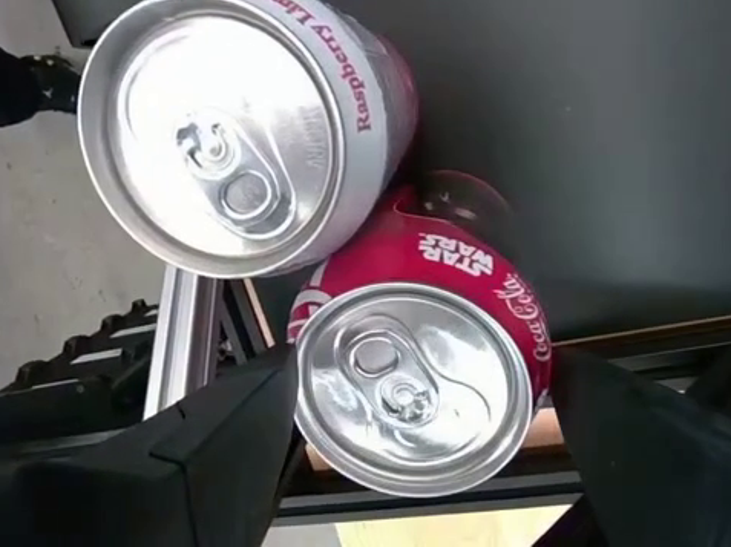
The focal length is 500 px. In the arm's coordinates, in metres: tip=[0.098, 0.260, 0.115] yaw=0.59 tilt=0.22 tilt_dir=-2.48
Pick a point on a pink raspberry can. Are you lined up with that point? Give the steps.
Pink raspberry can: pixel (239, 126)
Going straight down, the gripper lands at: (426, 355)
Error right in the image ≈ -0.040 m
Error up in the image ≈ 0.048 m
Image right, in the arm's axes = (cos(yaw), sin(yaw)) = (cos(0.59), sin(0.59)) = (0.831, 0.556)
Image up, in the arm's axes = (-sin(yaw), cos(yaw)) = (-0.556, 0.831)
Move = error right × image right + error up × image up = -0.040 × (0.831, 0.556) + 0.048 × (-0.556, 0.831) = (-0.060, 0.018) m
Goal = tip + move = (0.098, 0.260) + (-0.060, 0.018) = (0.038, 0.278) m
Distance to move = √((-0.060)² + 0.018²) = 0.063 m
Lined up (within 0.02 m)? 0.063 ≥ 0.02, so no
